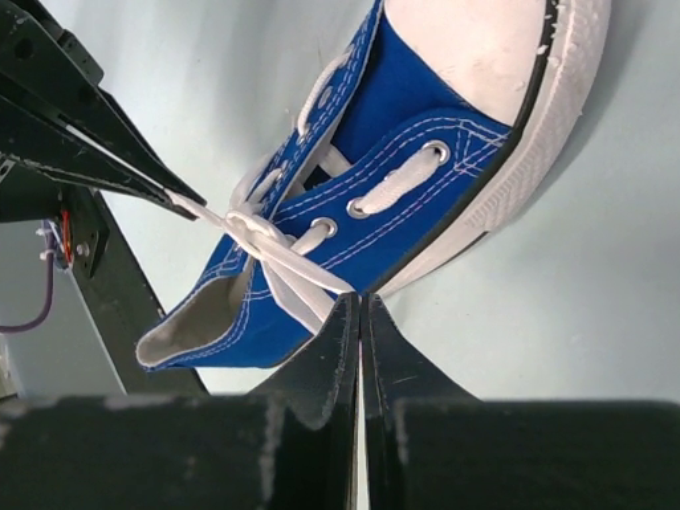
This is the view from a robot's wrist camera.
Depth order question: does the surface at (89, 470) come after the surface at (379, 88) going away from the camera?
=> no
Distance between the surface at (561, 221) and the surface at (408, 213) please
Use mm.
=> about 55 mm
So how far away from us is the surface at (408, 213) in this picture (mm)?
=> about 187 mm
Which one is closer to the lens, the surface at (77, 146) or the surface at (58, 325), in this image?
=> the surface at (77, 146)
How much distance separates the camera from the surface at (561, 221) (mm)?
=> about 183 mm
